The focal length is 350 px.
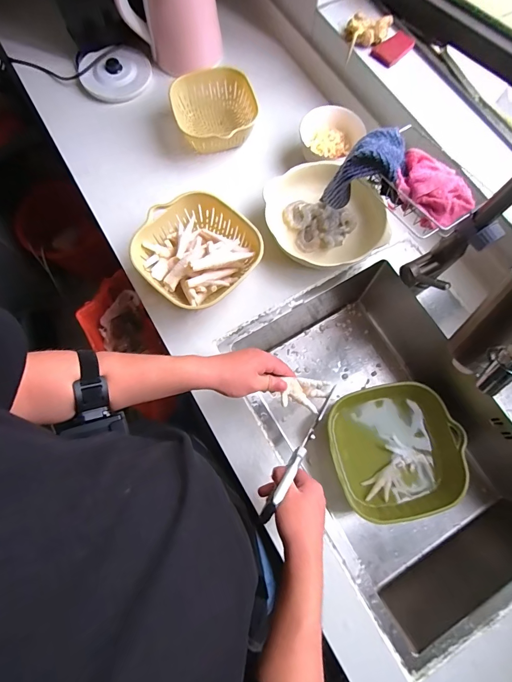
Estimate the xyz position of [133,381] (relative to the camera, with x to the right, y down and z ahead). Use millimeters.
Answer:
(-151, 50, 427)

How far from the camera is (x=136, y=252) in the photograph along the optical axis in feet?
2.010

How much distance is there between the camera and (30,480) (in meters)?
0.214

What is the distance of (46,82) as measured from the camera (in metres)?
0.786

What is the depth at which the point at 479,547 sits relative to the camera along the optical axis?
0.630m

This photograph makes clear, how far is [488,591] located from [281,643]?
15.63 inches

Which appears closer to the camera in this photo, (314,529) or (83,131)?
(314,529)

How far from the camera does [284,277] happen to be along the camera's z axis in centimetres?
66.1

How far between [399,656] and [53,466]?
1.879ft

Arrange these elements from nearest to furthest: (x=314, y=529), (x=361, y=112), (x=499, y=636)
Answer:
(x=314, y=529)
(x=499, y=636)
(x=361, y=112)

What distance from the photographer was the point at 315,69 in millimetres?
741

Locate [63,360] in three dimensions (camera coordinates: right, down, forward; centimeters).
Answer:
(-22.8, 2.3, 41.2)

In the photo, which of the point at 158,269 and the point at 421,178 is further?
the point at 158,269

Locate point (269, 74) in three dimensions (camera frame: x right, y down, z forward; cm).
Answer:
(3.0, -61.1, 79.6)

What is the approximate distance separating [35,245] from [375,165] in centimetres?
116.1

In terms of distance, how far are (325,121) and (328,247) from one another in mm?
267

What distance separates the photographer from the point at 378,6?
70.0 cm

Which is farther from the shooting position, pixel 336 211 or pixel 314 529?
pixel 336 211

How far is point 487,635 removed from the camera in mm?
507

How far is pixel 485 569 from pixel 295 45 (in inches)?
42.26

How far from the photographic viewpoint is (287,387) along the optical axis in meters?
0.503

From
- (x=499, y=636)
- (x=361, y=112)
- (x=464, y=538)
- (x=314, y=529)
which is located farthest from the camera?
(x=361, y=112)

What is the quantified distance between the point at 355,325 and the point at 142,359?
21.58 inches
